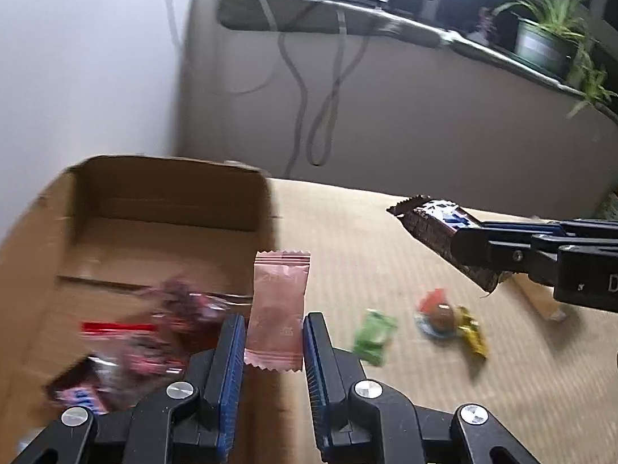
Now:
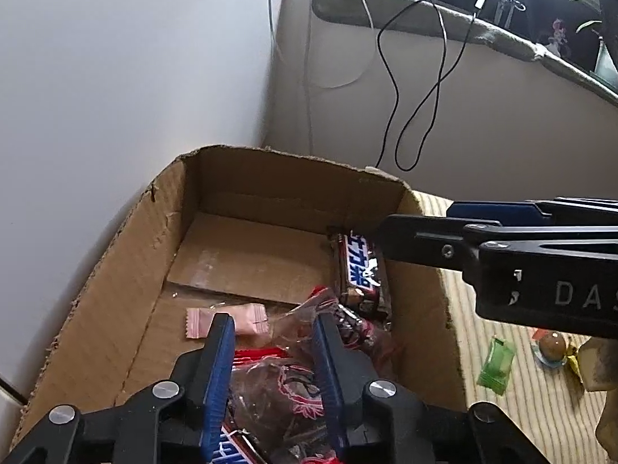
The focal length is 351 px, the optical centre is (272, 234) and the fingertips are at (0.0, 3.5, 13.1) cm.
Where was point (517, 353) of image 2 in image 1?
[398, 326]
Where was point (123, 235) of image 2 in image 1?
[18, 237]
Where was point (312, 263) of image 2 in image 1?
[192, 254]
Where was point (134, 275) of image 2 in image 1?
[29, 271]
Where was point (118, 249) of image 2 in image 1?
[13, 249]
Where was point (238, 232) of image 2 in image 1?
[125, 230]
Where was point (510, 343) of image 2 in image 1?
[390, 316]
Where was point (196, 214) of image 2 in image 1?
[90, 218]
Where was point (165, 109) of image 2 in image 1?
[57, 127]
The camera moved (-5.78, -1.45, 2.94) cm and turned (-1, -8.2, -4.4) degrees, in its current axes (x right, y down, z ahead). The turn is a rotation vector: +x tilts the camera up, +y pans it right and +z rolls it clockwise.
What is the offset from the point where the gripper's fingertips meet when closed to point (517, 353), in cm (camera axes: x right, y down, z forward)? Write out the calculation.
In image 1: (398, 326)
Lens distortion: too large to triangulate
Depth ≈ 20.7 cm
Right of the camera ≈ 18.6 cm
Down from the camera ≈ 9.0 cm
From the fingertips = (right, down, depth) − fingertips = (18.6, 9.0, 20.7) − (0.0, 3.5, 13.1) = (18.6, 5.5, 7.6) cm
Would closing now pinch that exact spot? no
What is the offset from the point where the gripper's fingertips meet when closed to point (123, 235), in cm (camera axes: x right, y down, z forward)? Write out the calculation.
In image 1: (18, 237)
Lens distortion: too large to triangulate
Depth ≈ 17.6 cm
Right of the camera ≈ -8.0 cm
Down from the camera ≈ 0.1 cm
From the fingertips = (right, down, depth) − fingertips = (-8.0, 0.1, 17.6) − (0.0, 3.5, 13.1) = (-8.0, -3.4, 4.5) cm
Would closing now pinch that exact spot? no
